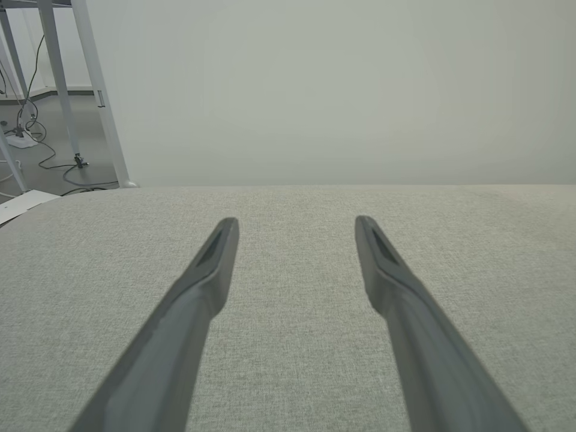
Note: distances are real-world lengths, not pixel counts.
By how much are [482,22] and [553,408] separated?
23.22 inches

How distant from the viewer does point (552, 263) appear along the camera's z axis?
296 mm

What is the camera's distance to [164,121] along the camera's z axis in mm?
589

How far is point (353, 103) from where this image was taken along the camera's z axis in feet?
1.882

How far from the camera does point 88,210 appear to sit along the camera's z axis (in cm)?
36.1

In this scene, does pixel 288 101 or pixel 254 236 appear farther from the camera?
pixel 288 101

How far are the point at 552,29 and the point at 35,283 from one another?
85.4cm

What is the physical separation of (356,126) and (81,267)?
0.525 metres

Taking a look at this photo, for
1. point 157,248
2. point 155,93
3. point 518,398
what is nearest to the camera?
point 518,398

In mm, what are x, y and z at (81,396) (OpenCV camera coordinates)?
(-129, 113, 180)

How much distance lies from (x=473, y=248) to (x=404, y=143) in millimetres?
368

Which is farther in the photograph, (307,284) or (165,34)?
(165,34)

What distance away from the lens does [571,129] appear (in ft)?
2.002

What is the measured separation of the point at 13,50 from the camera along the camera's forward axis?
5.116 ft

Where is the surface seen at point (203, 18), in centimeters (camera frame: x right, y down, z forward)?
(-14.6, -34.2, 48.9)

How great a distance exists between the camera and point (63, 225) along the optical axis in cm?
33.7

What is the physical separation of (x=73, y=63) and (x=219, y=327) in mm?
2716

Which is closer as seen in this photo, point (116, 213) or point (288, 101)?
point (116, 213)

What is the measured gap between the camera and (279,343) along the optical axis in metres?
0.215

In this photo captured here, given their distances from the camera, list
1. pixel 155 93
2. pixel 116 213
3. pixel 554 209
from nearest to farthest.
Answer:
1. pixel 116 213
2. pixel 554 209
3. pixel 155 93

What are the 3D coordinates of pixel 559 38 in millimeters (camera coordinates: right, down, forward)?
(504, -329, 511)

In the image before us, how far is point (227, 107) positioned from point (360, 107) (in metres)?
0.265

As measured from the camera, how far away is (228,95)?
562mm
